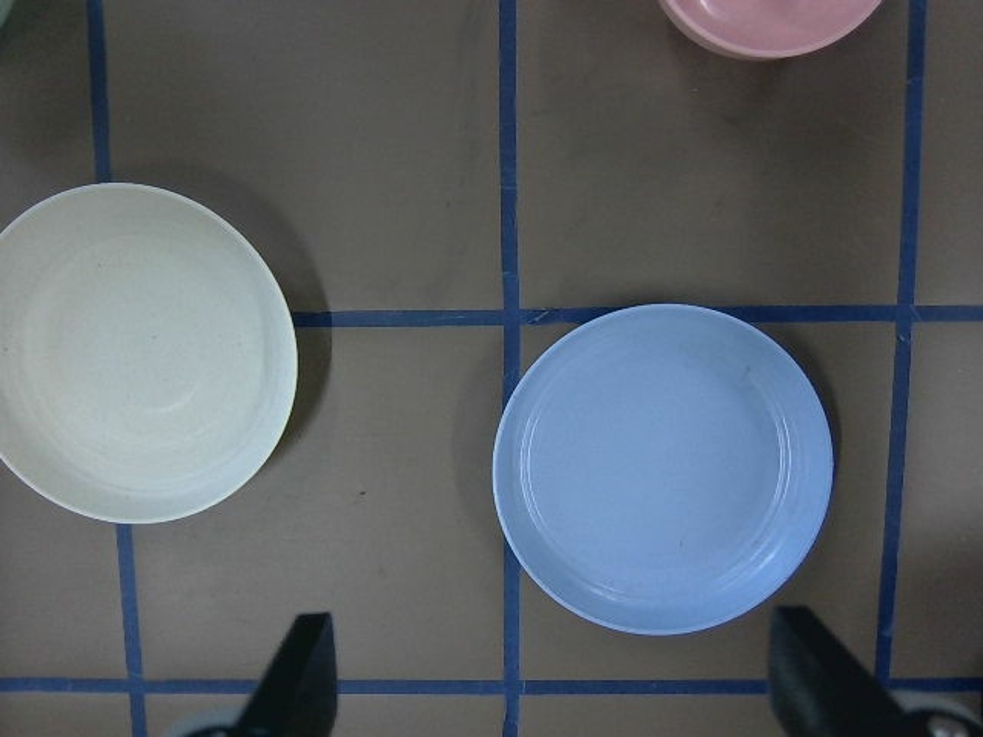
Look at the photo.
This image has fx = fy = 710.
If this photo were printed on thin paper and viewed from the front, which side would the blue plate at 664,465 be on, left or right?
Right
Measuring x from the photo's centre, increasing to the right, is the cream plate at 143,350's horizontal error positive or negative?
Negative
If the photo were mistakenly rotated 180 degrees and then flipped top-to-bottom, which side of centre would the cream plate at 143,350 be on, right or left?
Right
